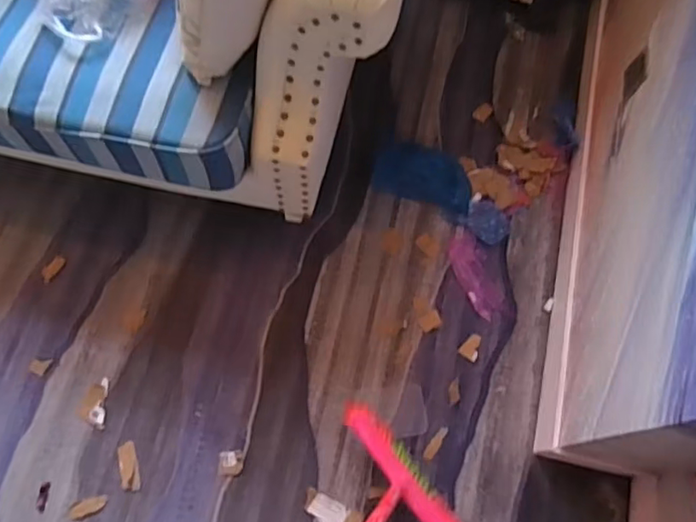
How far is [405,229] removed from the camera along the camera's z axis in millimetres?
1382

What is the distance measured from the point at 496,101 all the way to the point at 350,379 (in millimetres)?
817

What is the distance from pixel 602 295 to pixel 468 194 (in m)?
0.428

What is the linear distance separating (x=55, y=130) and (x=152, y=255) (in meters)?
0.373

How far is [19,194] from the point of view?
1381 mm

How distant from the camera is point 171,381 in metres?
1.233

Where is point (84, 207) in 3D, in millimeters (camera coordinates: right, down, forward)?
(-623, -126, 1369)

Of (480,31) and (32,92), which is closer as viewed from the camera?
(32,92)

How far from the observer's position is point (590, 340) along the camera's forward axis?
1.090 metres

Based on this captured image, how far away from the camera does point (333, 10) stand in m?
0.896

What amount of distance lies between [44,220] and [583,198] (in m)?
1.238

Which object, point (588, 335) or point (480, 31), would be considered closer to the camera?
point (588, 335)

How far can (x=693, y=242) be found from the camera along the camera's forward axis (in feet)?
2.720

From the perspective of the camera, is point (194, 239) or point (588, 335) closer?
point (588, 335)

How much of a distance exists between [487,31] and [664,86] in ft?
2.134

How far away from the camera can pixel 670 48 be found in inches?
41.12

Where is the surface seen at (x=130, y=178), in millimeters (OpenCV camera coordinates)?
(-429, -163, 1147)

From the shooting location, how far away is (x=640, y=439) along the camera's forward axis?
3.562 feet

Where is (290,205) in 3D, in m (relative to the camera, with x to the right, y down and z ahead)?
(-0.123, -0.117, 1.236)

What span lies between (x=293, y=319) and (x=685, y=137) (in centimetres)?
82.3

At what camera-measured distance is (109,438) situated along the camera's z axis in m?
1.189

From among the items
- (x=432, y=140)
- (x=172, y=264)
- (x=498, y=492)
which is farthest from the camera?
(x=432, y=140)

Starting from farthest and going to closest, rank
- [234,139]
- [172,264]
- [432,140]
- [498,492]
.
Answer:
[432,140] → [172,264] → [498,492] → [234,139]
